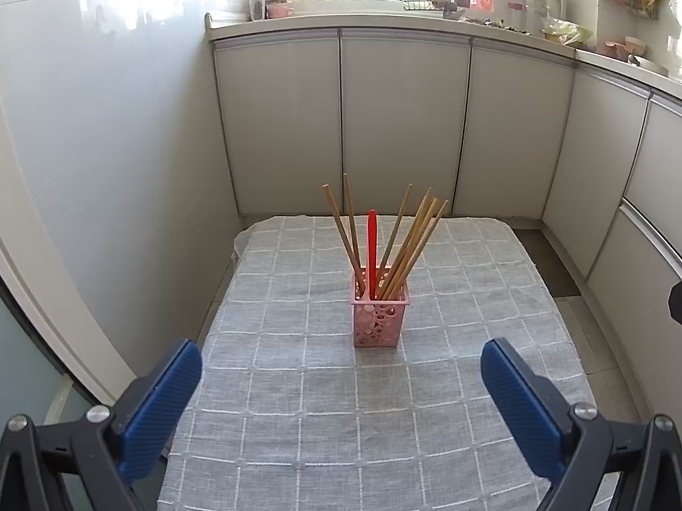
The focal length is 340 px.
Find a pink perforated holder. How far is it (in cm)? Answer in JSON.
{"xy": [377, 321], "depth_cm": 44.2}
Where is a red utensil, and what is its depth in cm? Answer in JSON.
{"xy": [371, 269], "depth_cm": 45.0}
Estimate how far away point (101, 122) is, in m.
0.45
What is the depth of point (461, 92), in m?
0.90
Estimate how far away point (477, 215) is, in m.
1.16
